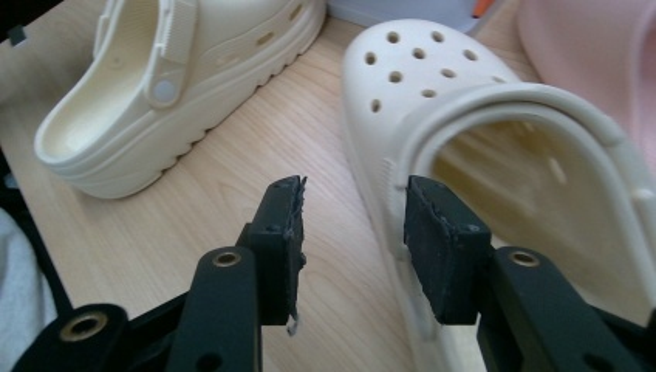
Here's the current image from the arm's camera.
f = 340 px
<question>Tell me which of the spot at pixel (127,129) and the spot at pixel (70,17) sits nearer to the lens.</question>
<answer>the spot at pixel (127,129)</answer>
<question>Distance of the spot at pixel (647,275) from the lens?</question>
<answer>106 millimeters</answer>
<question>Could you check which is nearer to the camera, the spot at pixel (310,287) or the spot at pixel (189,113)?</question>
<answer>the spot at pixel (310,287)</answer>
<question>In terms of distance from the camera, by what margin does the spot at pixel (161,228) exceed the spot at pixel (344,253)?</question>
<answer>40 millimeters</answer>
